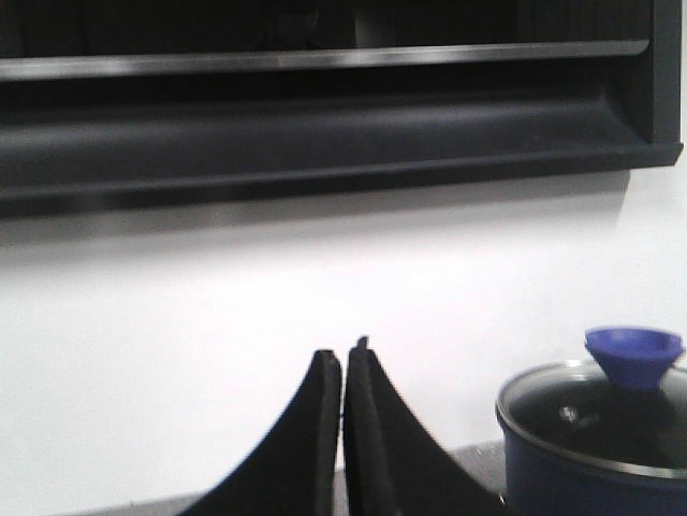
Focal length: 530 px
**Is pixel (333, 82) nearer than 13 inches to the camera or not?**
No

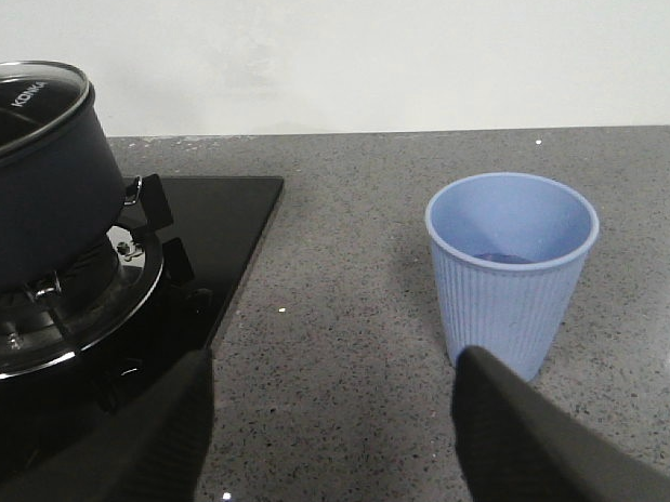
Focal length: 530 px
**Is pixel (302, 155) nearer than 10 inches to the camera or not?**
No

